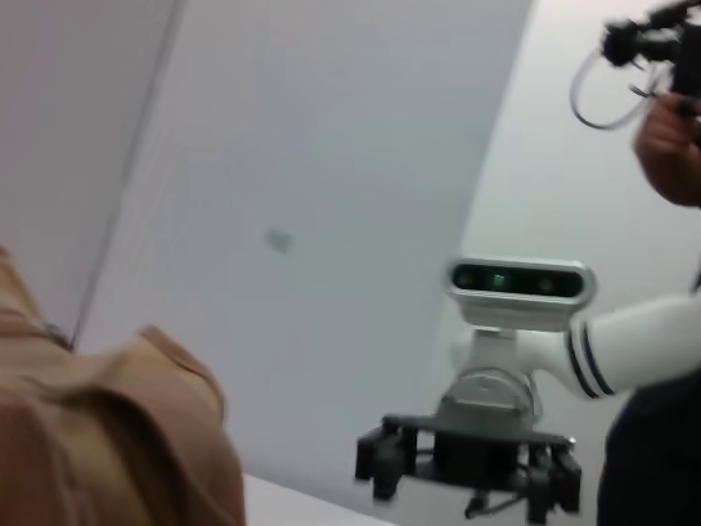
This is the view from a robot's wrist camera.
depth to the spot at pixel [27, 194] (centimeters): 72
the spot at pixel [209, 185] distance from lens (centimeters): 85
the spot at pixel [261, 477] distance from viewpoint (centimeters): 86
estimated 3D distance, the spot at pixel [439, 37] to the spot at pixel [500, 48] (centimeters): 7
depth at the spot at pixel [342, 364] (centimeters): 86
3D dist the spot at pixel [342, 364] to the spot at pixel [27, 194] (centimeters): 36
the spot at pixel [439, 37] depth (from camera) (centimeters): 85
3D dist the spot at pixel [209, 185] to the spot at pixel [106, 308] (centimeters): 17
